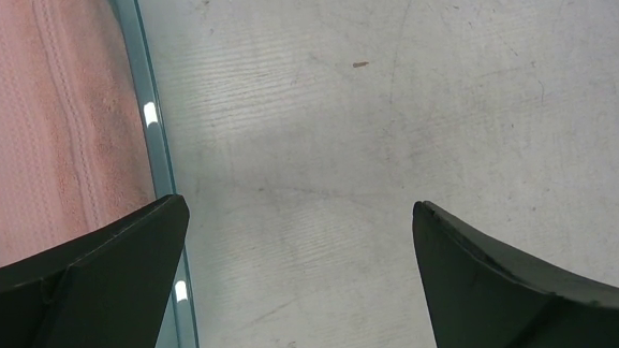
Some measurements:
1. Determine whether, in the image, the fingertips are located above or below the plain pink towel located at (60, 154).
Below.
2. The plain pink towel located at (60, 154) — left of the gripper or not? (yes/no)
Yes.
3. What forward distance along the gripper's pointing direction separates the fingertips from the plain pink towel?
6.4 cm.
